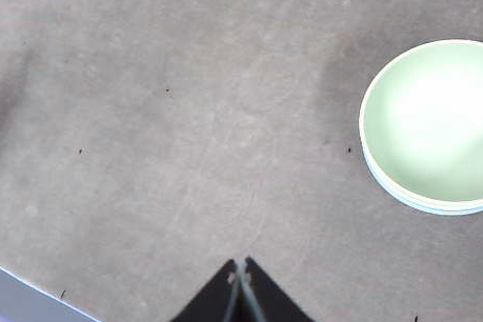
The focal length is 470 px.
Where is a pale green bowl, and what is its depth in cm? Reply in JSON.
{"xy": [456, 113], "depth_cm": 43.0}
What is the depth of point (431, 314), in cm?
40.9
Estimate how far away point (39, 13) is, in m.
0.611
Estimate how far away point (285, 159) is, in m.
0.479
